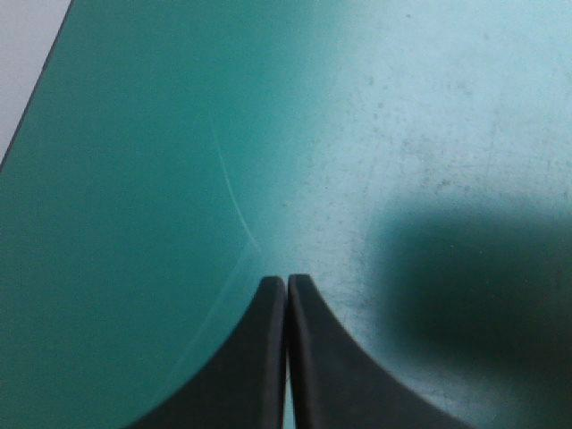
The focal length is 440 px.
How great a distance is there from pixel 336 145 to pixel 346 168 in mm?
18

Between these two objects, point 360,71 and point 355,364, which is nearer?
point 355,364

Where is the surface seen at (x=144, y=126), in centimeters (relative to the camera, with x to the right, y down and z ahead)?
(-9.6, -4.6, 30.7)

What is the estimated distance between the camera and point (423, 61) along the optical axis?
1.083ft

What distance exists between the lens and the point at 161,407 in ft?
0.21

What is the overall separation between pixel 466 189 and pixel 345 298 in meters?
0.12

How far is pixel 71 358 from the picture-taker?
0.29m

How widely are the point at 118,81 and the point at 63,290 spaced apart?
146 mm

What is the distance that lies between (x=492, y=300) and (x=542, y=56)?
0.629 ft

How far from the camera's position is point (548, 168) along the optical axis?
1.082 ft

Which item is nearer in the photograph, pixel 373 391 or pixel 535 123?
pixel 373 391

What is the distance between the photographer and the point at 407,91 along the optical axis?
0.33 meters

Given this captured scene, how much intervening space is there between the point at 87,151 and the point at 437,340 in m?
0.27

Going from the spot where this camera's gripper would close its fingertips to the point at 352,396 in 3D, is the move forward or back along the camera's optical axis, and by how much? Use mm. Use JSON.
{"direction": "back", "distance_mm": 55}

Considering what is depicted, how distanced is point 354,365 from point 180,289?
0.24m

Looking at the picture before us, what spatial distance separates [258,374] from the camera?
7.3 cm

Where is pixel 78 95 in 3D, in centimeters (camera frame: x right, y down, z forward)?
(-14.1, -6.7, 30.8)

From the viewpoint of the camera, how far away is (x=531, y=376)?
30.0 centimetres

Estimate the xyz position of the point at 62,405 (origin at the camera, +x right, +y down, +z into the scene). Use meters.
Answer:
(-0.140, 0.135, 0.283)

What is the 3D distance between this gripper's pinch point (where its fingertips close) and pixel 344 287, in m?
0.19

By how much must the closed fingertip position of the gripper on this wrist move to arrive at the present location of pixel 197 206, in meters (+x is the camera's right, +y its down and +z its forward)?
(-0.060, -0.022, 0.182)

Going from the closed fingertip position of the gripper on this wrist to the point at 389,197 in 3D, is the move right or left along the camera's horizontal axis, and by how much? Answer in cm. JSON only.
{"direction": "right", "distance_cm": 7.5}

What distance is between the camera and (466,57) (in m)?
0.33

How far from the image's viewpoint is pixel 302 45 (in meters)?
0.33

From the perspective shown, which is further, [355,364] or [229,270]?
[229,270]
